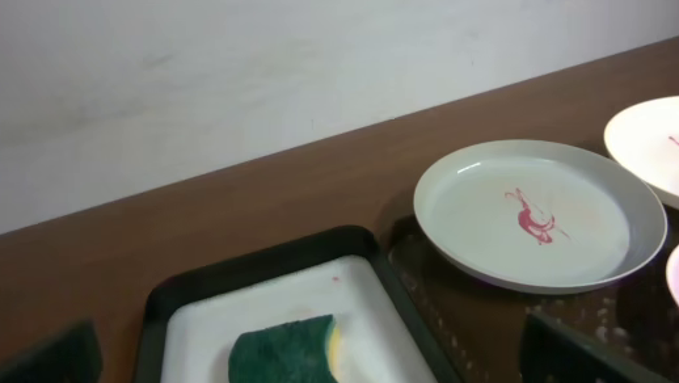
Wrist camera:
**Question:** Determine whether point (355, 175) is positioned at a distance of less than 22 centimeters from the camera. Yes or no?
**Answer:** No.

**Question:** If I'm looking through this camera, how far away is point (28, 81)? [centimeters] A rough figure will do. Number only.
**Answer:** 51

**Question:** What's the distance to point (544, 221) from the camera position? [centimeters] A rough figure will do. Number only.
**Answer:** 38

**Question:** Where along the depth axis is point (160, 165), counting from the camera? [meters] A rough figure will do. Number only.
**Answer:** 0.61

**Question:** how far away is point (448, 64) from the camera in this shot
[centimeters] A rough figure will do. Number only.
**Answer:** 67

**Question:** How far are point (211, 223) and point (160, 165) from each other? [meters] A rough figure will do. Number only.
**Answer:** 0.18

